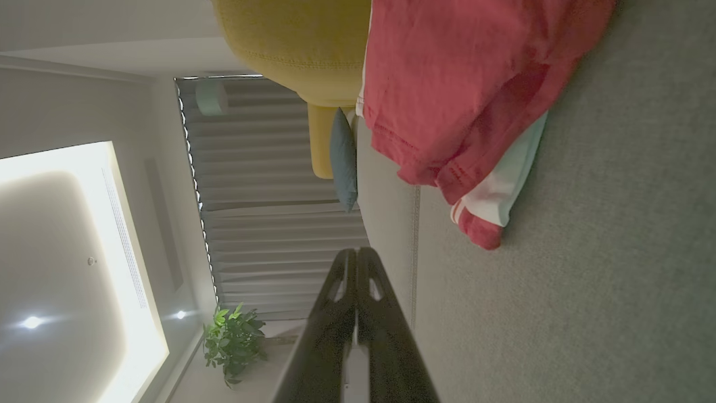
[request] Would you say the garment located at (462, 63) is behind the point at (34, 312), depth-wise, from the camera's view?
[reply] No.
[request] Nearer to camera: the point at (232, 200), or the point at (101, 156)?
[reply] The point at (101, 156).
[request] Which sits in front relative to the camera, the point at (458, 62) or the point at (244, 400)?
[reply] The point at (458, 62).
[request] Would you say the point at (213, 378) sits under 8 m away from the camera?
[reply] Yes.
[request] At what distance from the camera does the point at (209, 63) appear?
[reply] 2.66 m.
